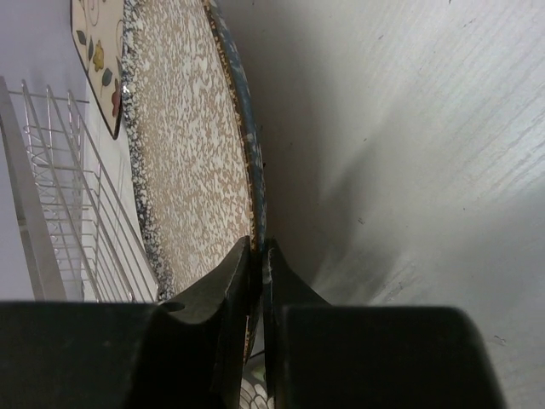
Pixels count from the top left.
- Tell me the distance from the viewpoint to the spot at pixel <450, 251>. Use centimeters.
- 12.2 centimeters, roughly.
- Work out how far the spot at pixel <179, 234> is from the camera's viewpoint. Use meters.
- The spot at pixel <179, 234> sits about 0.254 meters away.
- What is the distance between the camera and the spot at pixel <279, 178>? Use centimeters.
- 19.0 centimeters from the camera.
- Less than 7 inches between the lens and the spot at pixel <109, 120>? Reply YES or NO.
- NO
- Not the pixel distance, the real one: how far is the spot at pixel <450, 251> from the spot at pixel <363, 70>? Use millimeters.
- They're about 80 millimeters apart.
